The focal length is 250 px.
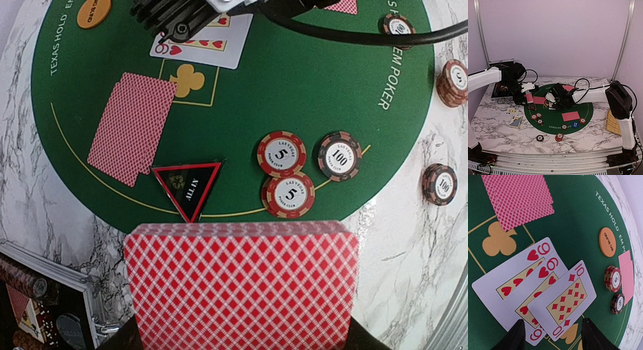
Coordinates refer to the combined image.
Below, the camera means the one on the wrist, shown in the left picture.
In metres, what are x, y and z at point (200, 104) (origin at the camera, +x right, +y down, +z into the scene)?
(-0.033, -0.067, 0.208)

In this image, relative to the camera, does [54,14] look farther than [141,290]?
Yes

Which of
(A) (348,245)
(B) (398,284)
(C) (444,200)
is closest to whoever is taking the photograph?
(A) (348,245)

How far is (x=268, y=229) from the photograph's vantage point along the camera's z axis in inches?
2.44

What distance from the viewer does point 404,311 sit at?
209mm

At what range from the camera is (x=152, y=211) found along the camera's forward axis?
0.220 meters

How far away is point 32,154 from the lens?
23.3 centimetres

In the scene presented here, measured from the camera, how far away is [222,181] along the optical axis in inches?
8.35

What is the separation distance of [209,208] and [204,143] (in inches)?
2.27

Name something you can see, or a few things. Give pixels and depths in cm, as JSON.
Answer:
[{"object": "triangular all-in marker", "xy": [186, 188], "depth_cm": 20.5}]

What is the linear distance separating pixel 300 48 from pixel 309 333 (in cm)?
21.6

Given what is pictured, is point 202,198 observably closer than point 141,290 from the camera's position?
No

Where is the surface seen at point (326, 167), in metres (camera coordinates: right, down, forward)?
(0.073, -0.011, 0.196)

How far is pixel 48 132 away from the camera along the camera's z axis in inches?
8.90

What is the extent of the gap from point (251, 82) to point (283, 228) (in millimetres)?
171

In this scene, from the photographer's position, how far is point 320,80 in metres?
0.197

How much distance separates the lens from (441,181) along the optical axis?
0.598ft

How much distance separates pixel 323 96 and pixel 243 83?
0.071 meters
